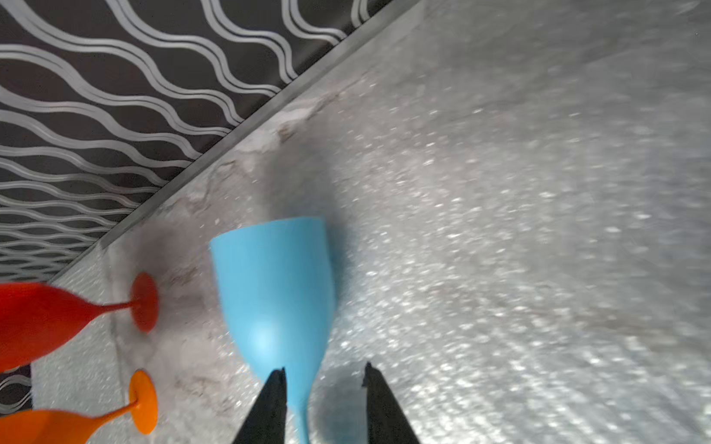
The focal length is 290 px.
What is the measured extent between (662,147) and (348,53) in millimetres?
198

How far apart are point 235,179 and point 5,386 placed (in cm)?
83.0

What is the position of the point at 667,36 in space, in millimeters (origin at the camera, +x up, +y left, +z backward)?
(84, -150, -156)

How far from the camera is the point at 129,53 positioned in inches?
8.27

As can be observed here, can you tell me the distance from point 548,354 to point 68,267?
70.8 centimetres

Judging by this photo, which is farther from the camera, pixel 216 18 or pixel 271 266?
pixel 216 18

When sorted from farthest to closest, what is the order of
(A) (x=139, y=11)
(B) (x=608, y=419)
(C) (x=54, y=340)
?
1. (C) (x=54, y=340)
2. (A) (x=139, y=11)
3. (B) (x=608, y=419)

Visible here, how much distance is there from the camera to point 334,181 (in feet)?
0.773

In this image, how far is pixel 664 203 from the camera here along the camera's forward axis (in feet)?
0.500

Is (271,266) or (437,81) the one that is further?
(437,81)

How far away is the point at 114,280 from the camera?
401 millimetres

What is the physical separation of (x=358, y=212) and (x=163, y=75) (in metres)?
0.201

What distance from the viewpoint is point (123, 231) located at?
39.3 cm

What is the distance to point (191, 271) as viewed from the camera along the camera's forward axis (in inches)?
12.41

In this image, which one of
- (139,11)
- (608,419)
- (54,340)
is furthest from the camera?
(54,340)

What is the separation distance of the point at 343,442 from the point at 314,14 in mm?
313

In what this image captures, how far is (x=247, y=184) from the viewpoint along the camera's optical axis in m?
0.281

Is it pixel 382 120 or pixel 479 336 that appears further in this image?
pixel 382 120

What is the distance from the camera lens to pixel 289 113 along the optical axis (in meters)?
0.262

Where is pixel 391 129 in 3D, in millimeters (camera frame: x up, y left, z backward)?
(63, -25, -216)

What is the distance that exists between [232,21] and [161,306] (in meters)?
0.310

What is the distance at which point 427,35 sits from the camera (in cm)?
20.7

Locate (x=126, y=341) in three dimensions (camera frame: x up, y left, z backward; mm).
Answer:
(-156, 321, -378)
